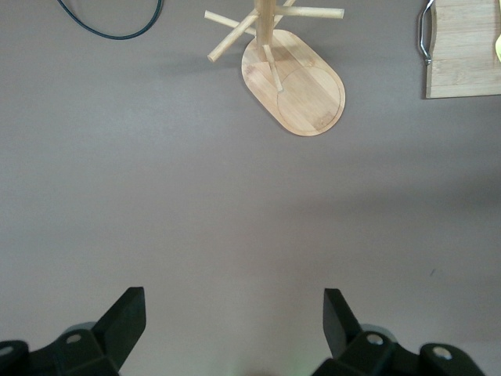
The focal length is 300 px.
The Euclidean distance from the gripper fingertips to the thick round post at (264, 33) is 14 in.
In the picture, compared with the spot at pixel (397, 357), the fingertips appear higher.
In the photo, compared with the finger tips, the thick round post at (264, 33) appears higher.
